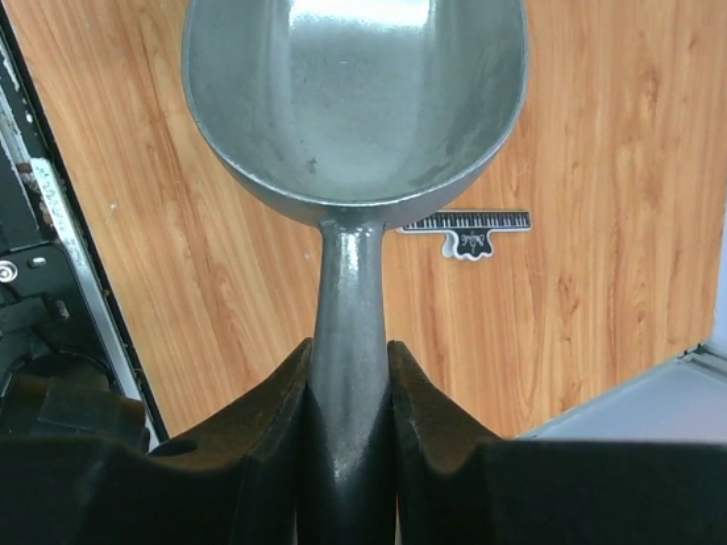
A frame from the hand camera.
<question>How far does the spot at pixel (138,44) lie from the point of view of this shot? Tell me briefly.</question>
<answer>Roughly 335 mm from the viewpoint.</answer>
<question>What's the depth of the spot at pixel (266,183) in this frame? Tell me briefly.</question>
<answer>I'd say 112 mm.</answer>
<question>how far is it the spot at pixel (527,408) to the spot at pixel (100,4)
Tell me briefly.</question>
<answer>Somewhere around 549 mm.</answer>
<question>camera to the spot at pixel (690,196) longer than camera to the spot at pixel (100,4)? Return a boolean.</question>
<answer>True</answer>
